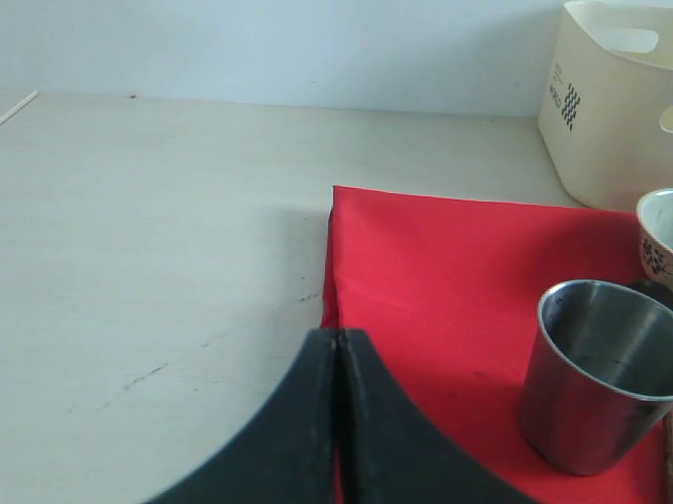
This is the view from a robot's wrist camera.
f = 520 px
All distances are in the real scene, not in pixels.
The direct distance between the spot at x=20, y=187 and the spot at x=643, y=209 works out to 20in.
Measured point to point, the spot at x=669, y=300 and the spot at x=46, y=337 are 16in apart.
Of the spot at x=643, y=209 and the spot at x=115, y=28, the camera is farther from the spot at x=115, y=28.
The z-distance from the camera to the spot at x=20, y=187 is 19in.
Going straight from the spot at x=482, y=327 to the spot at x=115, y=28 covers 21in.
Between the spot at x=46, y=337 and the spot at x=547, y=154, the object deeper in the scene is the spot at x=547, y=154.
